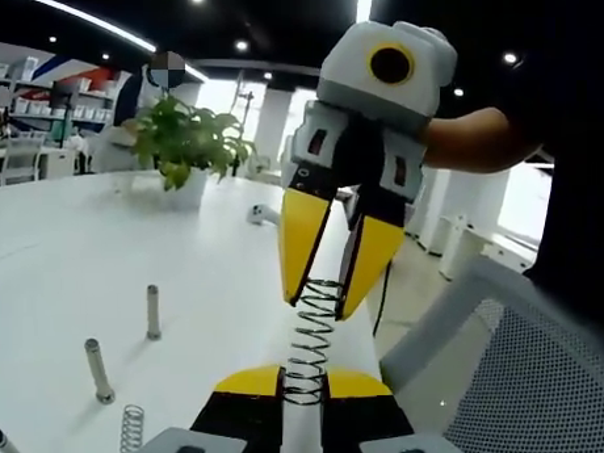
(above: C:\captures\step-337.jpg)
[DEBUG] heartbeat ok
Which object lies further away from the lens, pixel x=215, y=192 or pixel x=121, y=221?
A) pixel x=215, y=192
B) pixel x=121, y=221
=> A
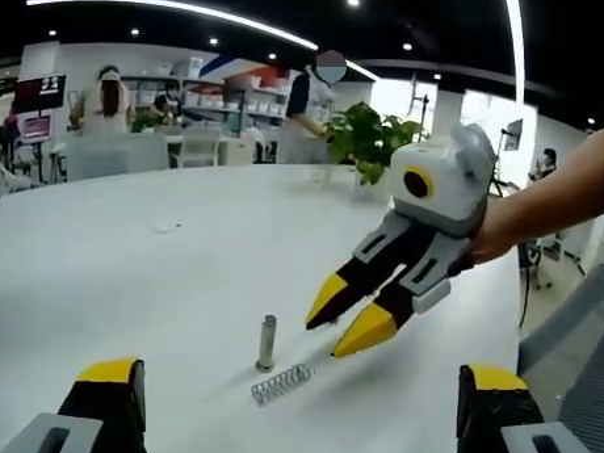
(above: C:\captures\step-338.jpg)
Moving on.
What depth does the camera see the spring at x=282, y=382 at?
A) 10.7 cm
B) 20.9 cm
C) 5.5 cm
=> B
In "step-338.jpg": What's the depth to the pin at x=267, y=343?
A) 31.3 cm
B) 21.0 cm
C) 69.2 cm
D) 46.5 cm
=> B
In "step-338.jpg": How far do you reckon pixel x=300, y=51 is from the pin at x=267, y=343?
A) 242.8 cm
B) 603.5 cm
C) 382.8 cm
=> B
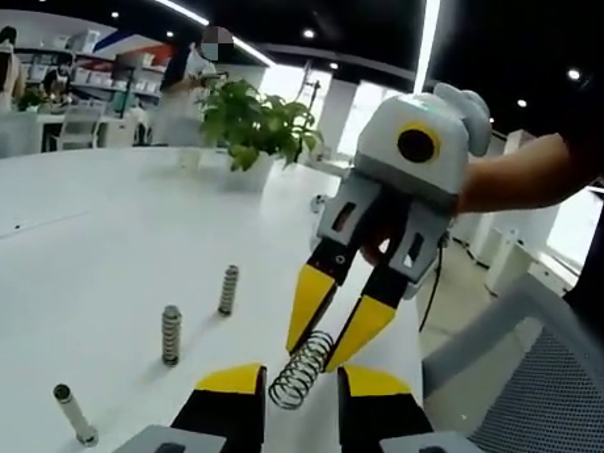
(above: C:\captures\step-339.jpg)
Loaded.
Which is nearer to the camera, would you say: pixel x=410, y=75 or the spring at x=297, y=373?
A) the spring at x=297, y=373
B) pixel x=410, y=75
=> A
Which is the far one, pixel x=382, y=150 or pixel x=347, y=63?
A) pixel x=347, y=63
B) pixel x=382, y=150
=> A
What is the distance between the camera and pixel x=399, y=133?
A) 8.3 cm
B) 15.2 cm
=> B
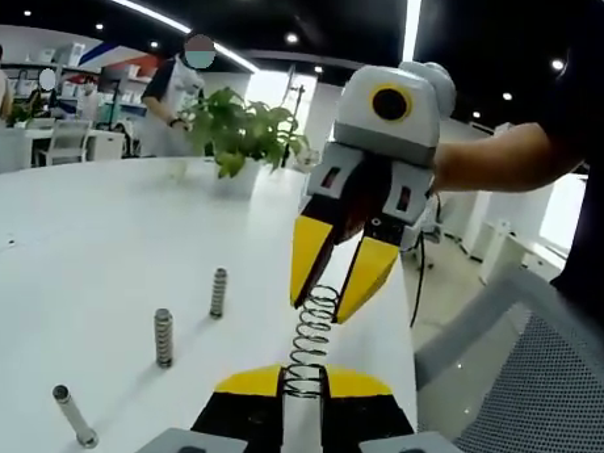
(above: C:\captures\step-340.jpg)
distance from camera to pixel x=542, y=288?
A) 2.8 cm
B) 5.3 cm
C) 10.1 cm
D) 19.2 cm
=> D
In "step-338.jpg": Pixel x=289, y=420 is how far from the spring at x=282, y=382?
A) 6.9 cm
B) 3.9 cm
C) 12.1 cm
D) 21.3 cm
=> B
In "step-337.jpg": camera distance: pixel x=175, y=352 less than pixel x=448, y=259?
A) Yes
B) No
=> A
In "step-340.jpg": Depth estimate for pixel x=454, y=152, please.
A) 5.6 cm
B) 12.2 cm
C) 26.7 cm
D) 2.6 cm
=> C
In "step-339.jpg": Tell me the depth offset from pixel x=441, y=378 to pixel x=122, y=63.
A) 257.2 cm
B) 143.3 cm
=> A
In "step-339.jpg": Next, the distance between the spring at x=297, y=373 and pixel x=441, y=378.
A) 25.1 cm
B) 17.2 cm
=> A
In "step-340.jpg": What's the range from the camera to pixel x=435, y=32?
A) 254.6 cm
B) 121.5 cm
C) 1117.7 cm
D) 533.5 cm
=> A
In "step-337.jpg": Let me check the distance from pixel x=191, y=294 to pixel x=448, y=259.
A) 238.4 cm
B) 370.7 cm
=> B
